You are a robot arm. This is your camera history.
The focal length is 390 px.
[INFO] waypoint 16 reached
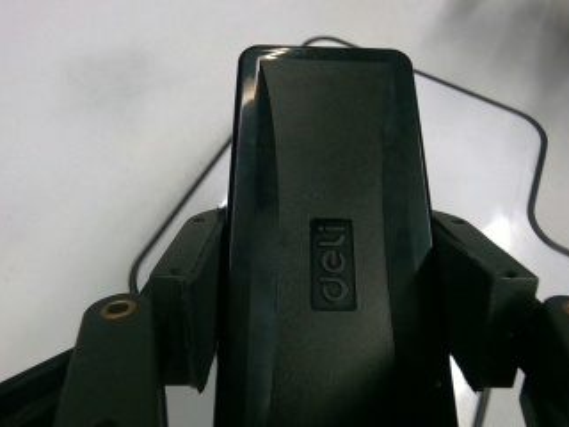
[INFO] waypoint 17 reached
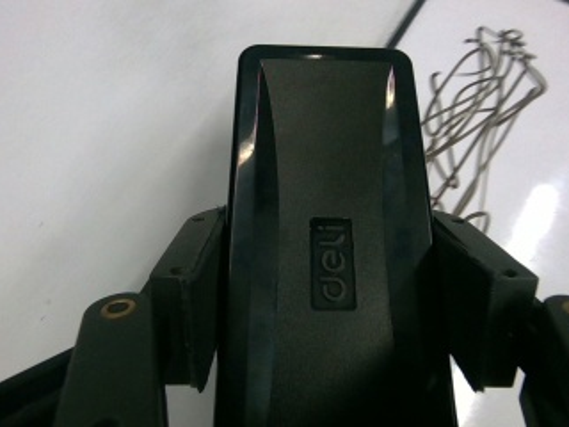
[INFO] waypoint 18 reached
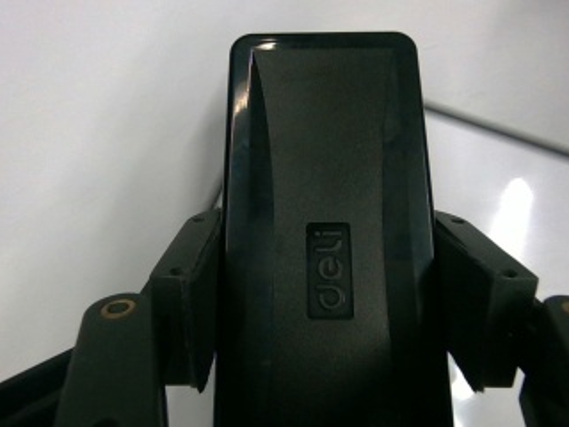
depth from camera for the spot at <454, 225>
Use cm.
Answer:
8.3
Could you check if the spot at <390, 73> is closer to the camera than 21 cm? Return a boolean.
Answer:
True
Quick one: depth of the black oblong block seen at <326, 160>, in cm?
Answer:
8.3
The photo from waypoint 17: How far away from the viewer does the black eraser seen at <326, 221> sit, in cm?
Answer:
8.0
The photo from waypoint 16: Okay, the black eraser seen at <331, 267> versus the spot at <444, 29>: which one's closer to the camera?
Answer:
black eraser seen at <331, 267>
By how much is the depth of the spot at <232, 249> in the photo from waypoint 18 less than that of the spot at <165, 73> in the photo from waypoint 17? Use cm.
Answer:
8.2
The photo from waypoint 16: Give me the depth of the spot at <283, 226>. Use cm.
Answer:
7.9
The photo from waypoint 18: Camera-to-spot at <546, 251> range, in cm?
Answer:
11.3
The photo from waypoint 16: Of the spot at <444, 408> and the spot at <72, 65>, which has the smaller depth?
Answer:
spot at <444, 408>
